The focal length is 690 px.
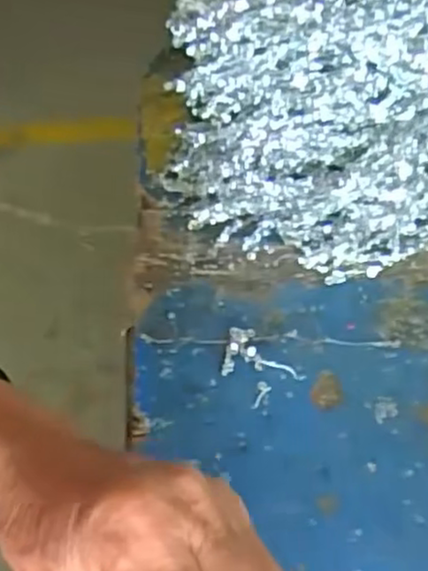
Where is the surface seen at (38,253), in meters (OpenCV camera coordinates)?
(-0.368, -0.068, 1.490)

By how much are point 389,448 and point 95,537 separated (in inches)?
7.84

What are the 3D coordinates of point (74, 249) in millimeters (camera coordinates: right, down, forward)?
(-288, -75, 1463)

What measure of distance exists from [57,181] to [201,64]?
1125 millimetres

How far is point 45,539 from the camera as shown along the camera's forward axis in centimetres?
21.8

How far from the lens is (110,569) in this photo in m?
0.19

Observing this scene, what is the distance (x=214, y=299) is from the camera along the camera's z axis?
41.8cm

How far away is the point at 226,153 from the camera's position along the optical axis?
449 mm

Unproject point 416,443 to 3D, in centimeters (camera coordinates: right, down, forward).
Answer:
(10.5, 8.2, 35.3)

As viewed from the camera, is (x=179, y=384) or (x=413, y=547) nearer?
(x=413, y=547)

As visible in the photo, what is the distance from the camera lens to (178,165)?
48.0 centimetres

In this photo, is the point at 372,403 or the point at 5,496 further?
the point at 372,403

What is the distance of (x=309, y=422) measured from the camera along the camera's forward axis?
0.36 m

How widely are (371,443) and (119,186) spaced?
44.87 inches

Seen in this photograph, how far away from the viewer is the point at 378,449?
35.2 centimetres

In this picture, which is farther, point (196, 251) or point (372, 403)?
point (196, 251)

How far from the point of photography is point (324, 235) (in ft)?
1.47

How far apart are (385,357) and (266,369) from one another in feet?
0.23

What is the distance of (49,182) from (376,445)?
1.28m

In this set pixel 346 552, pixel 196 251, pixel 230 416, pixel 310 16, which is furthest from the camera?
pixel 196 251

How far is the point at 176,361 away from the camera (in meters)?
0.39

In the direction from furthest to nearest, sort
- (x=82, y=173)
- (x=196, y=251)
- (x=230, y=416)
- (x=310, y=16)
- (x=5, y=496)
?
(x=82, y=173) → (x=196, y=251) → (x=310, y=16) → (x=230, y=416) → (x=5, y=496)

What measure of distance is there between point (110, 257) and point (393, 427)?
113.0 centimetres
